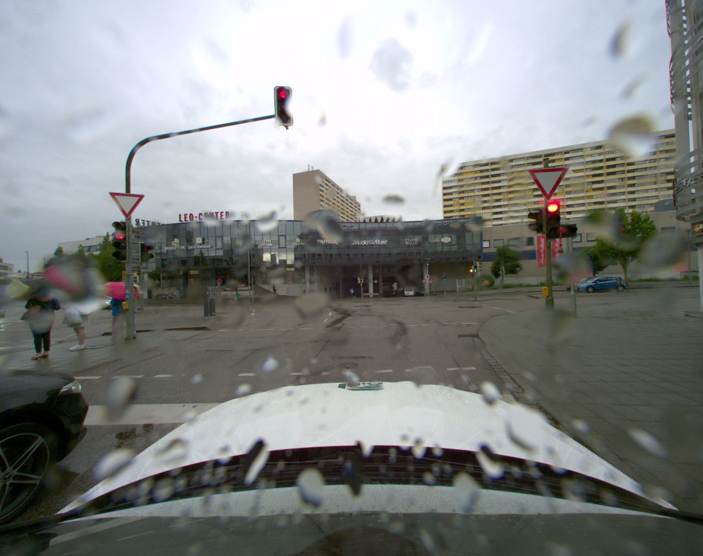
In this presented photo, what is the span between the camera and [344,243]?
46524 millimetres

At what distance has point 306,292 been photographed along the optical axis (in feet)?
160

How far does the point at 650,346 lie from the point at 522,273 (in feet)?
166

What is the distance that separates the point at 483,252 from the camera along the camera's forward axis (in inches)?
1767

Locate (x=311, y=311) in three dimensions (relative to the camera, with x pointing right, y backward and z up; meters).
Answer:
(-2.33, -16.35, -1.96)

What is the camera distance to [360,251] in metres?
46.9

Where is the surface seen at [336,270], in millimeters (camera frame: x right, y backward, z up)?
(-3219, -58548, 1672)

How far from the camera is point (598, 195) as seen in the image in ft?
18.8

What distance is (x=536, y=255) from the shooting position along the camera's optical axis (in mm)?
48498

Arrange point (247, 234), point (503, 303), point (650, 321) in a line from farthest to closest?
point (247, 234)
point (503, 303)
point (650, 321)

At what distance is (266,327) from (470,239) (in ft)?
141

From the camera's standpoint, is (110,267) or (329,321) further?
(110,267)

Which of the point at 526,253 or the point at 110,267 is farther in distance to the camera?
the point at 110,267

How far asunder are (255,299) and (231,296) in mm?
3749

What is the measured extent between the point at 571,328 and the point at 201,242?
1819 inches

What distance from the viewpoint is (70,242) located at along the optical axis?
79690mm

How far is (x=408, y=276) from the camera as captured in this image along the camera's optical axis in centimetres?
6582

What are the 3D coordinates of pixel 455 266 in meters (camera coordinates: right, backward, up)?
(20.18, -53.19, 2.13)

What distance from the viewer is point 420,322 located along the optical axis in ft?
32.9

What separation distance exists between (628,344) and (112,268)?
232 feet

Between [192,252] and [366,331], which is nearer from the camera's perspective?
[366,331]

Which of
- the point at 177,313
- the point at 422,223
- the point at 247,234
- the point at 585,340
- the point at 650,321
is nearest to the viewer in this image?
the point at 585,340

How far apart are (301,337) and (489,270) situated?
5125 cm
